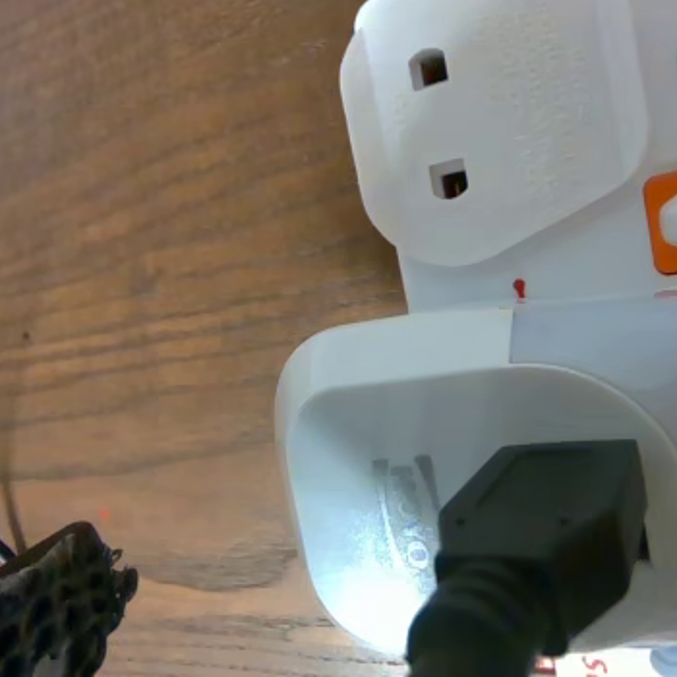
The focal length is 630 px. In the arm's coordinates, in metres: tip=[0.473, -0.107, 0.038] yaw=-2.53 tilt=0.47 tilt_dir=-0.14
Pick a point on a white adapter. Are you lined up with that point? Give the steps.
White adapter: pixel (571, 115)
Going straight down, the gripper lands at: (399, 556)
Gap right in the picture ≈ 0.022 m
Gap up in the picture ≈ 0.066 m
Picture right, in the arm's axes = (cos(yaw), sin(yaw)) = (cos(-2.53), sin(-2.53)) = (-0.819, -0.574)
Picture up, in the arm's axes = (-sin(yaw), cos(yaw)) = (0.574, -0.819)
Move = gap right × picture right + gap up × picture up = 0.022 × (-0.819, -0.574) + 0.066 × (0.574, -0.819) = (0.020, -0.067) m
Goal = tip + move = (0.473, -0.107) + (0.020, -0.067) = (0.493, -0.174) m
Distance to move = √(0.020² + (-0.067)²) = 0.070 m
Lined up (within 0.02 m)? 0.070 ≥ 0.02, so no
